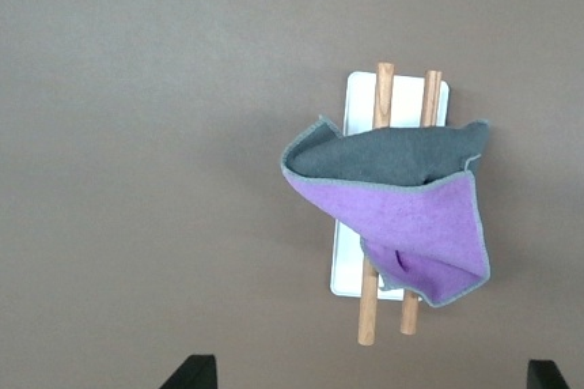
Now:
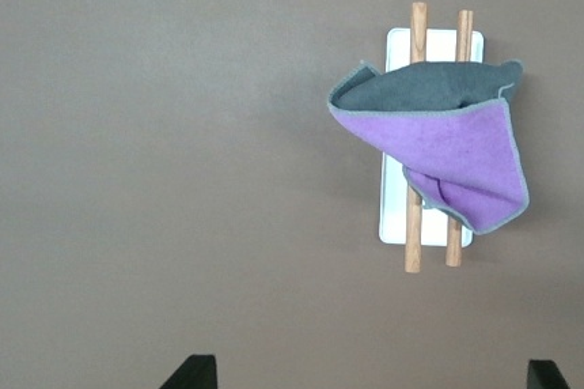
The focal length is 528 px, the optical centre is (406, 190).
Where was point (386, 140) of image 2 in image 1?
[344, 211]
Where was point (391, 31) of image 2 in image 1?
[352, 75]
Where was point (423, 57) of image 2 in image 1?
[387, 122]
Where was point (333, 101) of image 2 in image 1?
[287, 162]
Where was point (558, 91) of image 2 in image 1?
[522, 146]
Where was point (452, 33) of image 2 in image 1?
[417, 82]
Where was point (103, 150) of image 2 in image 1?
[22, 183]
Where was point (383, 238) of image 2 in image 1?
[335, 290]
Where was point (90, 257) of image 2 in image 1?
[3, 301]
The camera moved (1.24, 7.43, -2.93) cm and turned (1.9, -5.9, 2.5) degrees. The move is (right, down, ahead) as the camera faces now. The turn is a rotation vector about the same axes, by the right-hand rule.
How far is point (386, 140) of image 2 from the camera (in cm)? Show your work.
Same point in image 1: (344, 211)
Lens distortion: small
Corrected for the turn = (344, 211) rotated by (-1.9, 5.9, -2.5) degrees = (400, 230)
Shift in y = 230 - 140 = 90 px
Pixels from centre = 230 - 190 = 40 px
Depth = (focal length * move down - pixels from centre * move ahead) / shift = (528 * 7.43 - 40 * (-2.93)) / 90 = (3923.04 - (-117.2)) / 90 = 4040.24 / 90 = 44.9 cm
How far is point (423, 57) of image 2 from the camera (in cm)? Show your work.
Same point in image 1: (387, 122)
Lens distortion: small
Corrected for the turn = (387, 122) rotated by (-1.9, 5.9, -2.5) degrees = (439, 139)
Shift in y = 139 - 57 = 82 px
Pixels from centre = 139 - 190 = -51 px
Depth = (focal length * move down - pixels from centre * move ahead) / shift = (528 * 7.43 - (-51) * (-2.93)) / 82 = (3923.04 - 149.43) / 82 = 3773.61 / 82 = 46.0 cm
